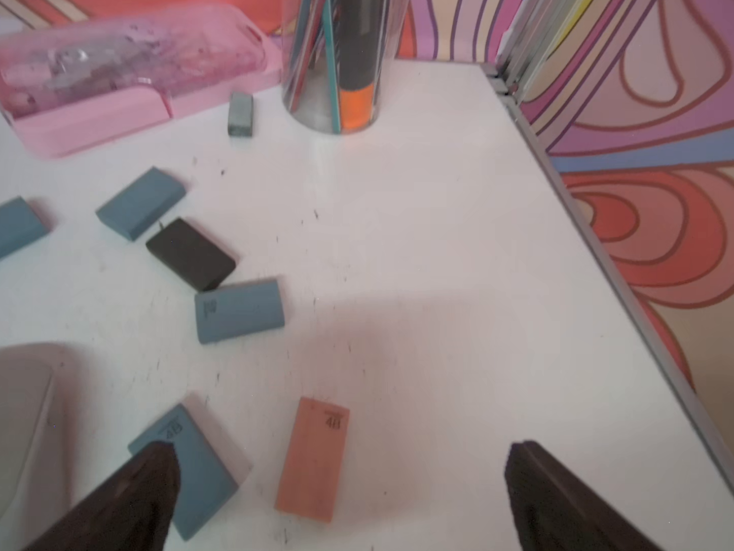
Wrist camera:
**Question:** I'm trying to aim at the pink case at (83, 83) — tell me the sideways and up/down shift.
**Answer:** 193 mm to the left and 89 mm up should do it.

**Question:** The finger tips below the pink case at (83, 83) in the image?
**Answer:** Yes.

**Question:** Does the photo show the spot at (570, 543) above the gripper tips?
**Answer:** No.

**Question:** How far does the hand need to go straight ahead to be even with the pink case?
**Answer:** Still 208 mm.

